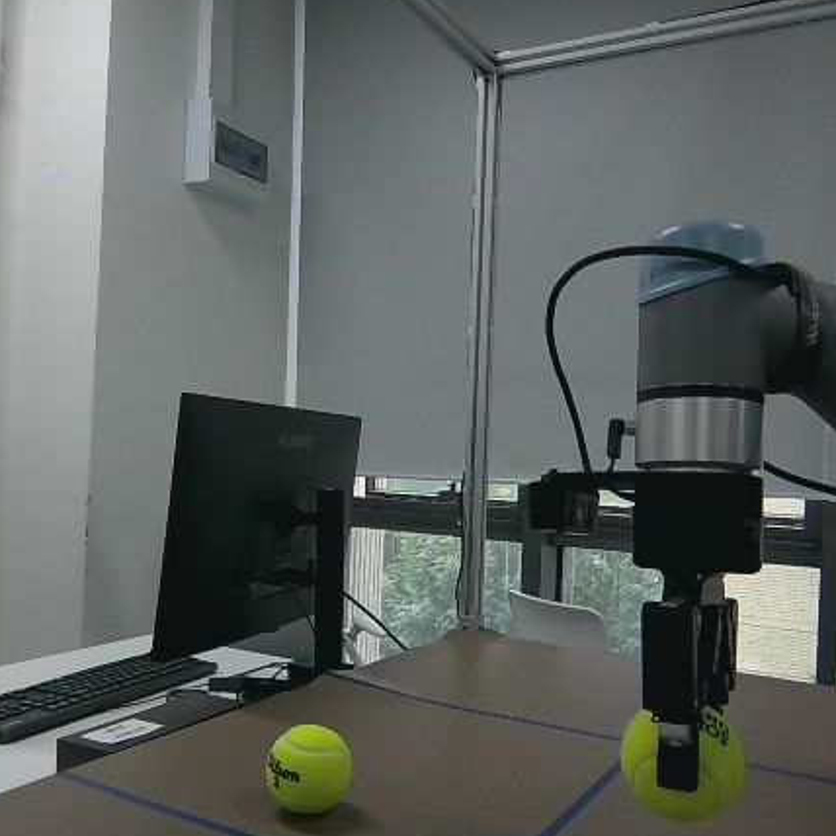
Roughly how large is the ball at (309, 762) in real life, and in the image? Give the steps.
True size ≈ 6.6 cm
Endpoints: (309, 725), (309, 813)
Size in pixels = 813 - 725 = 88 px
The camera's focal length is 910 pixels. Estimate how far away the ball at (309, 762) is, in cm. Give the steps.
Distance from the camera = focal length × true size / size in pixels = 910 × 6.6 / 88 = 68.2 cm
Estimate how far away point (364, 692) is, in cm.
107.4
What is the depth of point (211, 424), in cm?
110.4
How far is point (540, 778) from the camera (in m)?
0.820
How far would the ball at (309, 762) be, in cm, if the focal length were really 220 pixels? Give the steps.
Distance from the camera = focal length × true size / size in pixels = 220 × 6.6 / 88 = 16.5 cm
